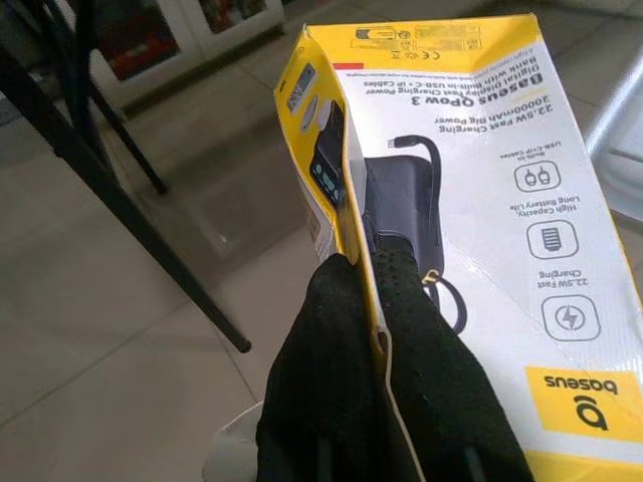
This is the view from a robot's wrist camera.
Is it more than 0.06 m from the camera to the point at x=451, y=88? Yes.
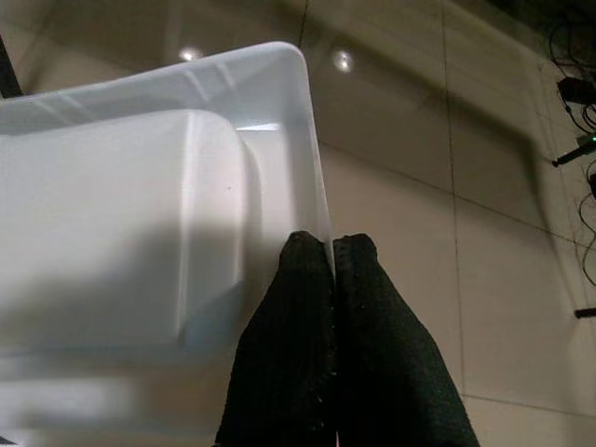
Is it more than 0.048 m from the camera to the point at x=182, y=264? Yes.
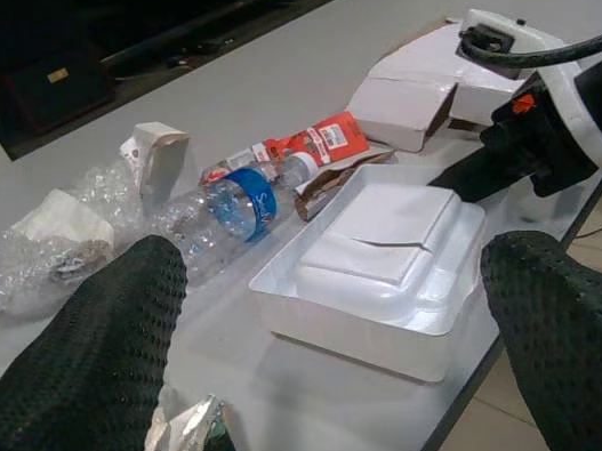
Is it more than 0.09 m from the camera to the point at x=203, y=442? Yes.
